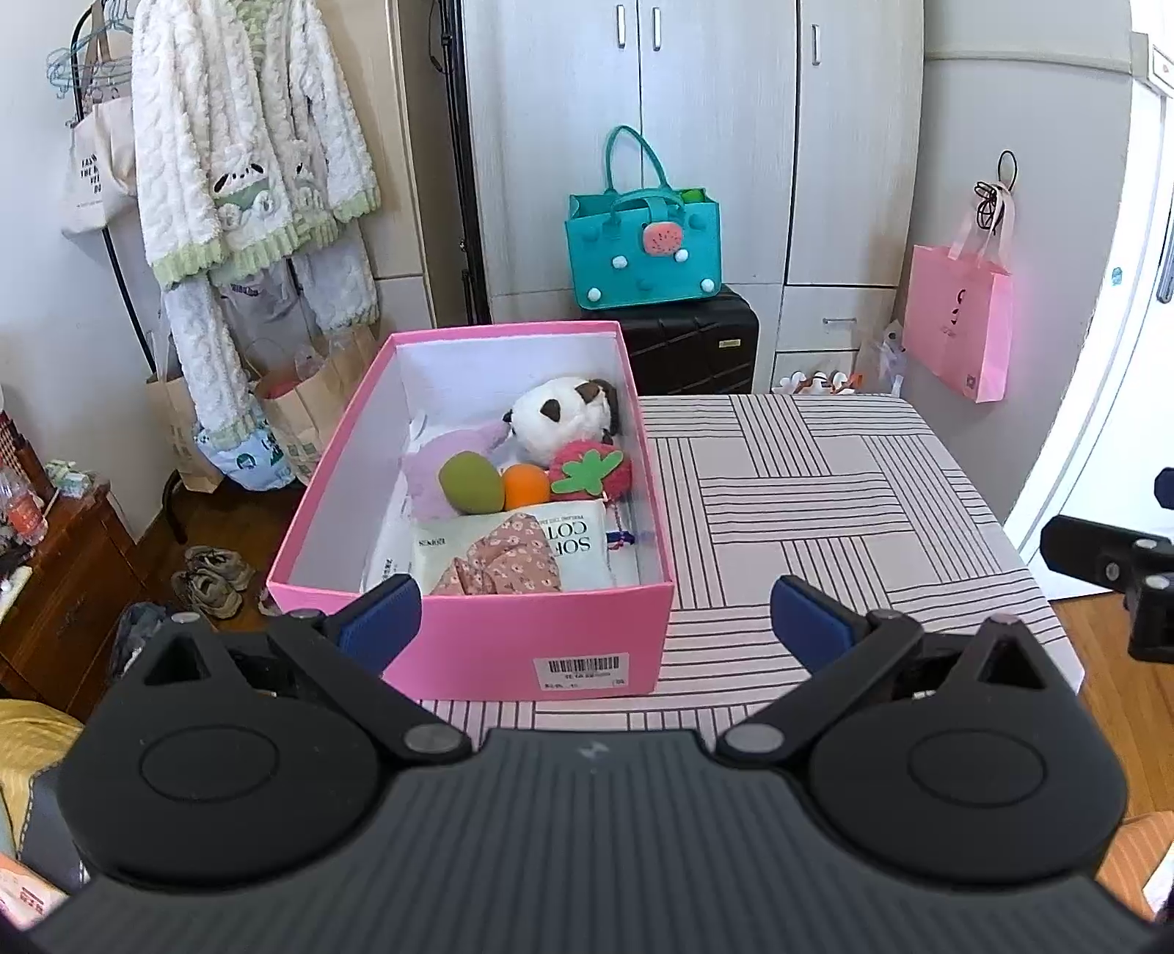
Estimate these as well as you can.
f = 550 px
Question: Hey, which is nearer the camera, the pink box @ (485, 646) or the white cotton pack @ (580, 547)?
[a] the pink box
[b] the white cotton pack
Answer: [a]

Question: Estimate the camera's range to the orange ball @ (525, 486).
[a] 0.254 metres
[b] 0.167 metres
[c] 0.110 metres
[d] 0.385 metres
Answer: [d]

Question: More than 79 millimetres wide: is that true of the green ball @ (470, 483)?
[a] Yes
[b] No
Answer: [b]

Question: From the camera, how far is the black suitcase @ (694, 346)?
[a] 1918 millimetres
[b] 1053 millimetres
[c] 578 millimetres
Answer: [b]

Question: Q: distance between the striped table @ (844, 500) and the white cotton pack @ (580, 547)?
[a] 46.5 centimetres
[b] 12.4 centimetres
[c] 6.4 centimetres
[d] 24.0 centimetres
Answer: [d]

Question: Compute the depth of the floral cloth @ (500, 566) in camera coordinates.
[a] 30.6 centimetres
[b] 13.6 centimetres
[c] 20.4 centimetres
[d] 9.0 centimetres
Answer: [a]

